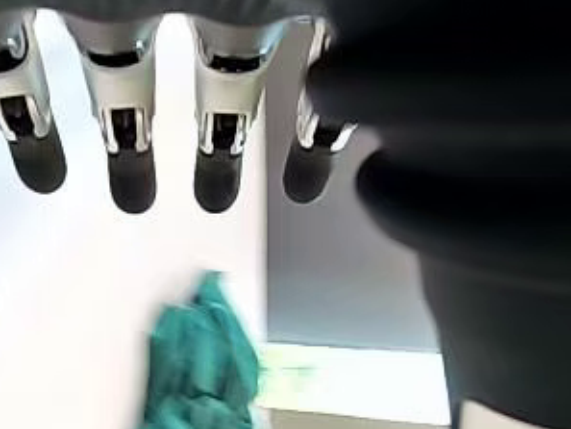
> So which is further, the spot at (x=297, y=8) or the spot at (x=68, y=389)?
The spot at (x=68, y=389)
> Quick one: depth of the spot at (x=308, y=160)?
17.2 cm
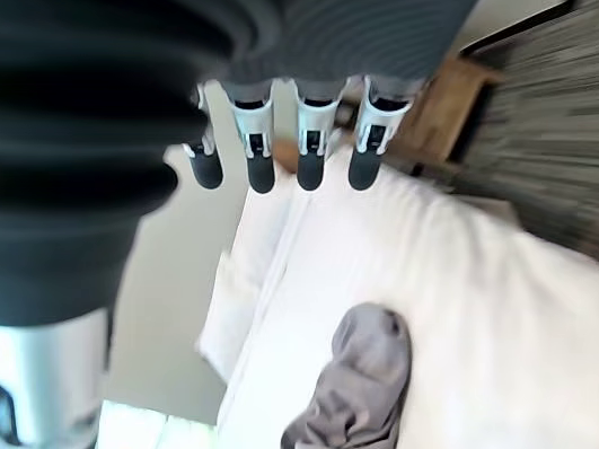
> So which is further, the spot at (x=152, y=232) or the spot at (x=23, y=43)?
The spot at (x=152, y=232)
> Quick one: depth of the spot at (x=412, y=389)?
36.5 cm
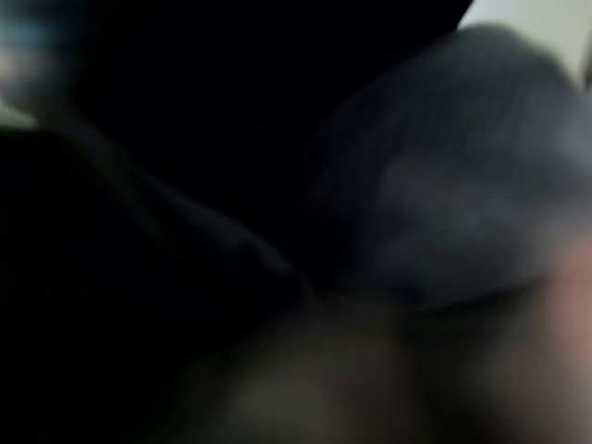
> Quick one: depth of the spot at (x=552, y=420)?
9.9 cm
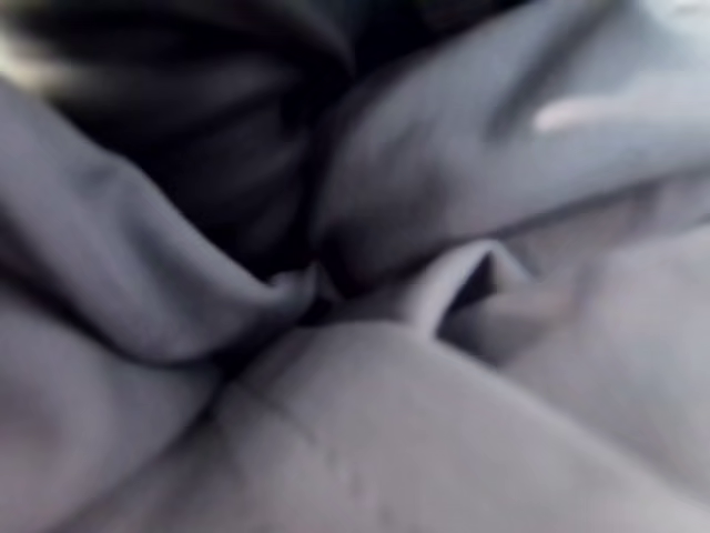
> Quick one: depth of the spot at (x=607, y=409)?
5.4 cm
